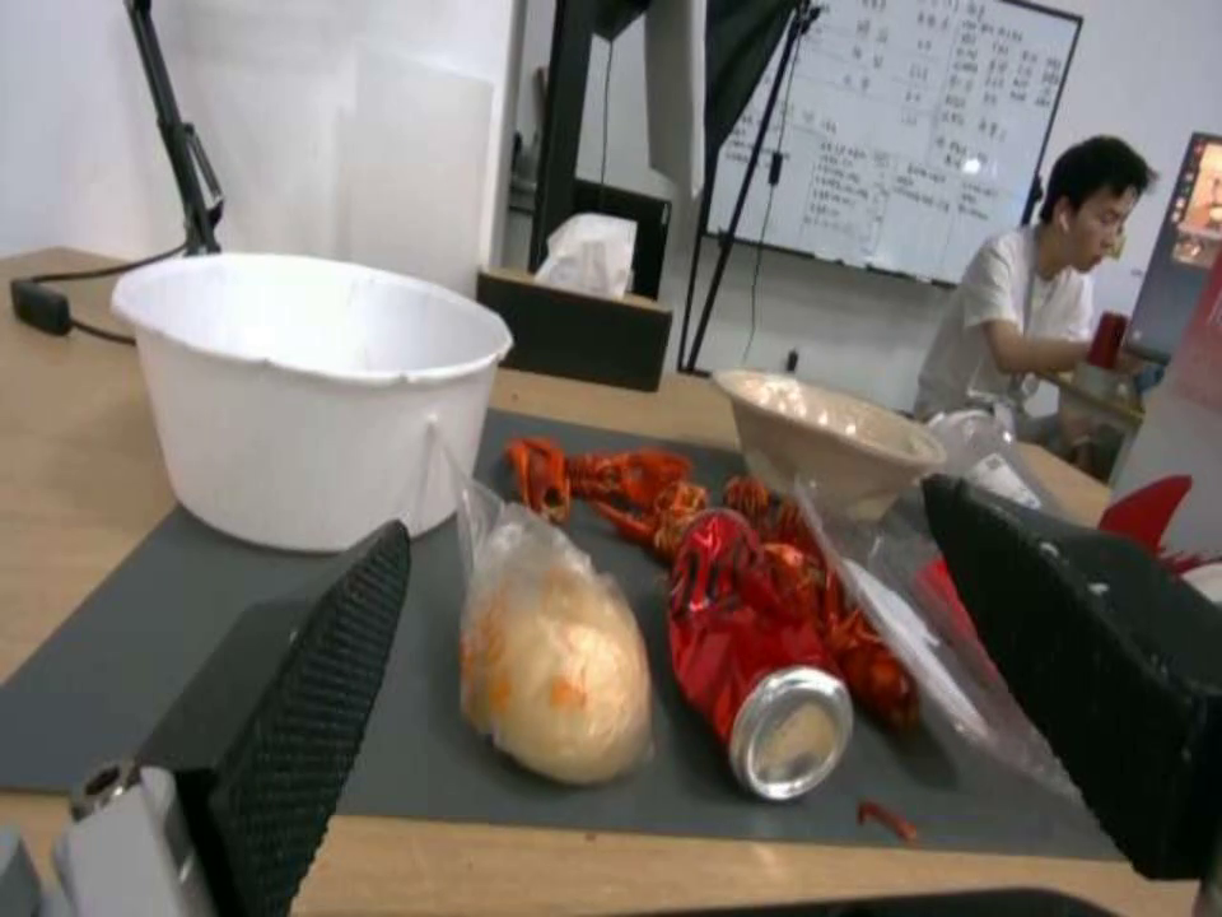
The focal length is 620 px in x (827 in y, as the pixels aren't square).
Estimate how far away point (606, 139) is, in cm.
232.5
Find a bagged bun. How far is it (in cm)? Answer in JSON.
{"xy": [555, 653], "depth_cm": 25.8}
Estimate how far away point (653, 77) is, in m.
1.38
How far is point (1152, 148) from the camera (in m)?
2.52
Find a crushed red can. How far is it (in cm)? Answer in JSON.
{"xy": [750, 665], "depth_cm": 28.6}
